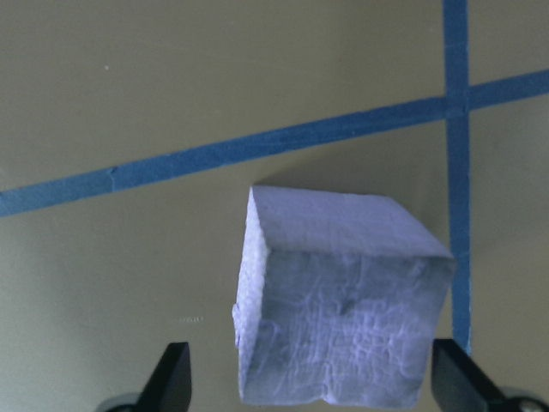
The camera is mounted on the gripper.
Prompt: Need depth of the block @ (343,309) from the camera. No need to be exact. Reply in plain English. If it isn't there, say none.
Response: Maybe 12 cm.

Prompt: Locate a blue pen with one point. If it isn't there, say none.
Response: none

